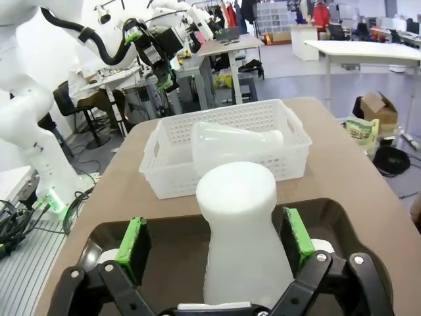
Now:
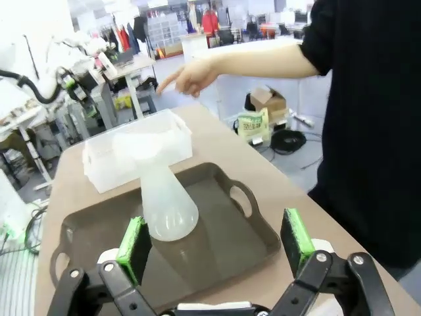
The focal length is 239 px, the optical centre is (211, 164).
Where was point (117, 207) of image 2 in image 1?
[173, 233]
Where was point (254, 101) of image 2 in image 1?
[365, 108]
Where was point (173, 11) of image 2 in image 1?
[283, 0]
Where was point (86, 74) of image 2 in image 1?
[167, 31]
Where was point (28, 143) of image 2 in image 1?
[113, 105]
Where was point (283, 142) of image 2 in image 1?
[386, 161]
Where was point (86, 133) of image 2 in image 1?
[178, 107]
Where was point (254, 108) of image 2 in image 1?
[362, 115]
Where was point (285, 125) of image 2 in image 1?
[391, 141]
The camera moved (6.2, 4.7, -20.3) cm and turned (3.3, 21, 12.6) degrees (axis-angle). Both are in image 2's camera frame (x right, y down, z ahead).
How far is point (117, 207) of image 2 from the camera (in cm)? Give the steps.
Same point in image 1: (173, 233)
Lens distortion: too large to triangulate
Estimated depth: about 50.3 cm
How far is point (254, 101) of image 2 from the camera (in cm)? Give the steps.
Same point in image 1: (365, 108)
Lens distortion: too large to triangulate
Estimated depth: about 225.6 cm
